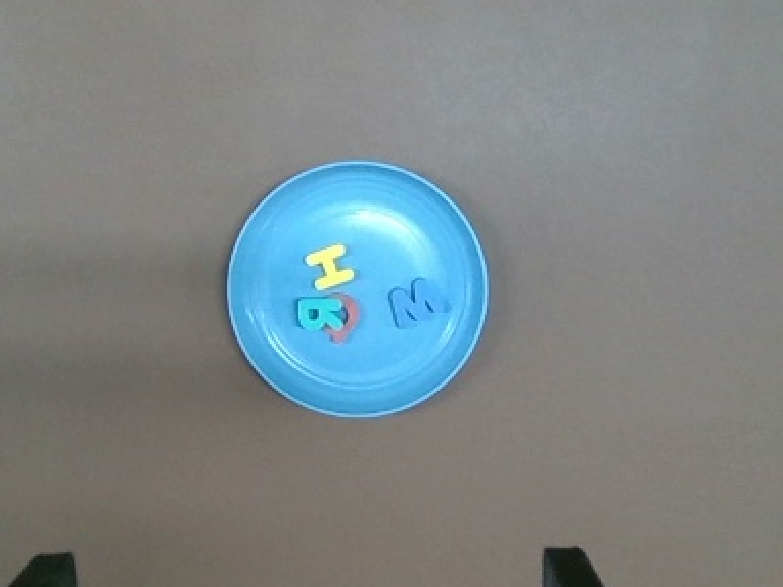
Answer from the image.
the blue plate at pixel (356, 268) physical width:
0.198 meters
